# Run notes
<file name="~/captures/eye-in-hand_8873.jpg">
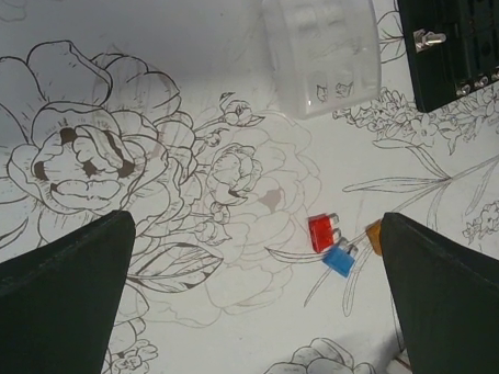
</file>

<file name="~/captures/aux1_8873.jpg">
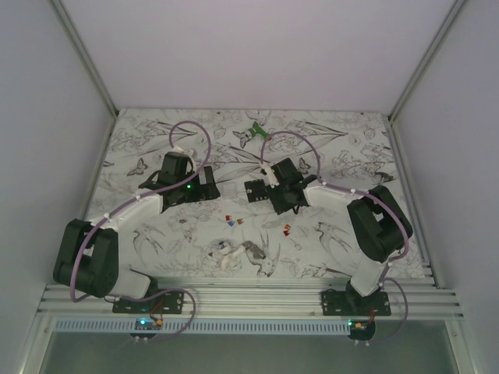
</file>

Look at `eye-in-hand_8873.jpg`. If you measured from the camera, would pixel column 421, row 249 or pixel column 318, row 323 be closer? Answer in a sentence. Pretty sure it's pixel column 421, row 249.
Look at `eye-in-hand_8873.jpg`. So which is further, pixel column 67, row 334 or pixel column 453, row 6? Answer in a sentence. Pixel column 453, row 6 is the farther one.
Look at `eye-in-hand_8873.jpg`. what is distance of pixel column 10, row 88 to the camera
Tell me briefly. Around 17.3 cm.
